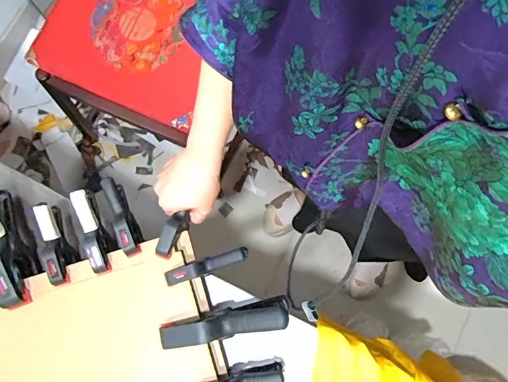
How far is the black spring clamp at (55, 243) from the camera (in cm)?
57.1
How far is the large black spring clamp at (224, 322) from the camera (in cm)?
53.4
